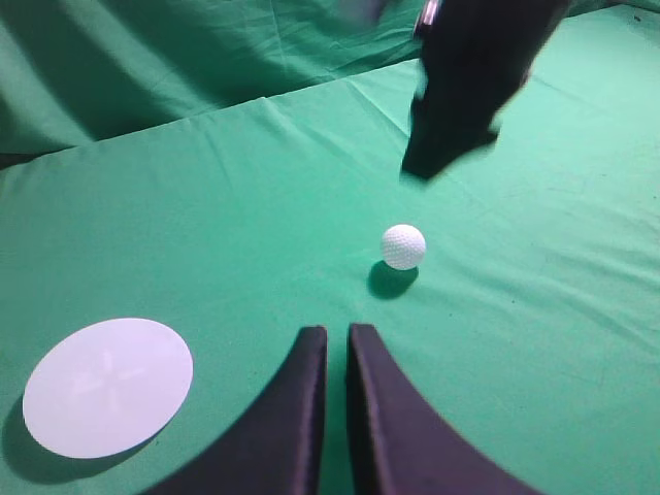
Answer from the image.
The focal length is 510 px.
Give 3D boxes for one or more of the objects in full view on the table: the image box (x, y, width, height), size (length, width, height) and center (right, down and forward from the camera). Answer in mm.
1. white ball: [382, 224, 44, 46]; [35, 30, 38]; [64, 5, 445] mm

